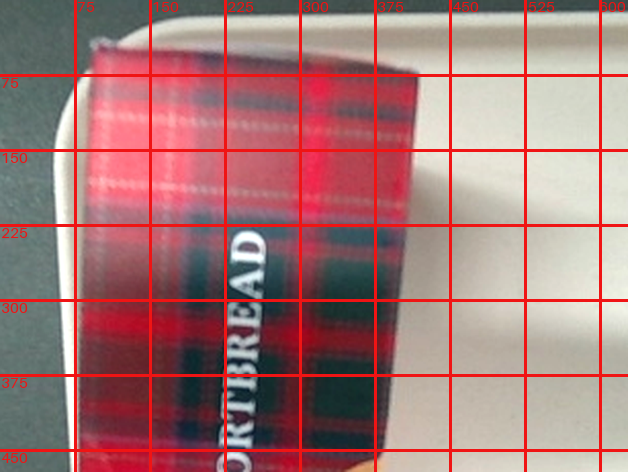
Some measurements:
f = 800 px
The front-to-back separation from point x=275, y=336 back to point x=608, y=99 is 10.0 centimeters.
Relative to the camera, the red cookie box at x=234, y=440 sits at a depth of 10.2 centimeters.
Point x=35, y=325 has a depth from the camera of 19.9 centimeters.
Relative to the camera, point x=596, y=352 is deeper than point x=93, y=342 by 10.0 centimeters.
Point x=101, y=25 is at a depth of 20.2 centimeters.
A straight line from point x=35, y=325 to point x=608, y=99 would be 15.4 centimeters long.
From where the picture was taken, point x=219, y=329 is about 10.2 centimeters away.
